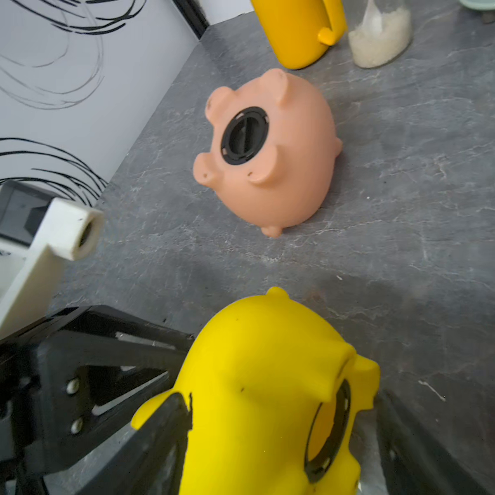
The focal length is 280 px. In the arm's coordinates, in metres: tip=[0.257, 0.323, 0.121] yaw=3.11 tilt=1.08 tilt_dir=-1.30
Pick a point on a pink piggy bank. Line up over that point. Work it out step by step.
Pink piggy bank: at (278, 163)
Where the gripper would land: (317, 409)
Offset right in the picture ≈ -0.012 m
Offset up in the picture ≈ 0.128 m
Picture right, in the arm's axes = (cos(yaw), sin(yaw)) = (cos(3.11), sin(3.11)) = (-1.000, 0.032)
Picture up, in the arm's axes = (-sin(yaw), cos(yaw)) = (-0.032, -1.000)
Move = offset right × picture right + offset up × picture up = -0.012 × (-1.000, 0.032) + 0.128 × (-0.032, -1.000) = (0.008, -0.128) m
Goal = tip + move = (0.257, 0.323) + (0.008, -0.128) = (0.265, 0.195) m
Length of the move = √(0.008² + (-0.128)²) = 0.128 m
Lined up before moving (within 0.02 m)? 0.128 ≥ 0.02, so no
